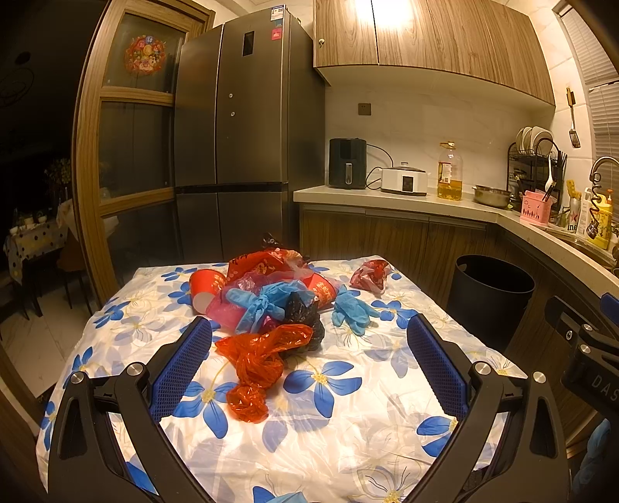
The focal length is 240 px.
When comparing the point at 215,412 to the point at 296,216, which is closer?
the point at 215,412

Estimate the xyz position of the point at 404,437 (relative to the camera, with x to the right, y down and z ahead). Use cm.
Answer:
(11.3, 21.7, 20.2)

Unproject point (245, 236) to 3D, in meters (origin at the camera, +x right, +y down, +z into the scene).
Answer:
(-0.307, -0.081, 1.141)

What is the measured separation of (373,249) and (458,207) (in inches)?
17.70

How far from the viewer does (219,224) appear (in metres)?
1.170

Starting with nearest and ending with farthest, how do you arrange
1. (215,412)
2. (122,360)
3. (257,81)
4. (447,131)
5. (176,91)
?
(215,412)
(122,360)
(257,81)
(176,91)
(447,131)

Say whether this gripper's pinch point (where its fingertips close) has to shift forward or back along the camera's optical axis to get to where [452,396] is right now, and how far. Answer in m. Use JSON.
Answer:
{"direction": "back", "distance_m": 0.068}

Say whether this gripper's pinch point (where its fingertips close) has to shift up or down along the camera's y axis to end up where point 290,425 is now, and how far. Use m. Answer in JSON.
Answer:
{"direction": "down", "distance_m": 0.158}

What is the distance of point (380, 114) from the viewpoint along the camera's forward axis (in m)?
1.341

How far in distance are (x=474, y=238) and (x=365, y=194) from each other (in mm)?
563

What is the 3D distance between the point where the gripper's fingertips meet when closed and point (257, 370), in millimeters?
153

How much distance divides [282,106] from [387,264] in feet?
2.613

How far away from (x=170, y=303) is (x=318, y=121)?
134.1cm

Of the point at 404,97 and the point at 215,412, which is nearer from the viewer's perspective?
the point at 215,412

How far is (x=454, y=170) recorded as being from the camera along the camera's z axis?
112.7 centimetres

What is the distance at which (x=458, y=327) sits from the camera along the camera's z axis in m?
0.391

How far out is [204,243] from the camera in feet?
4.094

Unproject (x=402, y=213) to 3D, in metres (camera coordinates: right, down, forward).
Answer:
(0.422, -0.177, 0.996)

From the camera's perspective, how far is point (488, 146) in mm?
1147

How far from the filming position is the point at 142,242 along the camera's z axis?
1.158 metres

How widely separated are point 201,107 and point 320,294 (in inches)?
45.70

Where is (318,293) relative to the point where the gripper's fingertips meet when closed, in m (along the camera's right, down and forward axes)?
(0.019, 0.037, 0.291)

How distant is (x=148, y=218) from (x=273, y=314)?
1.251 meters

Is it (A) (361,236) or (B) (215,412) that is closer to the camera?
(B) (215,412)

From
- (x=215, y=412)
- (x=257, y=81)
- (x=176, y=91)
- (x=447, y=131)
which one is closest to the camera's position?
(x=215, y=412)

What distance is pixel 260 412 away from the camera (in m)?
0.218

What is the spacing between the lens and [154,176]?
1179 millimetres
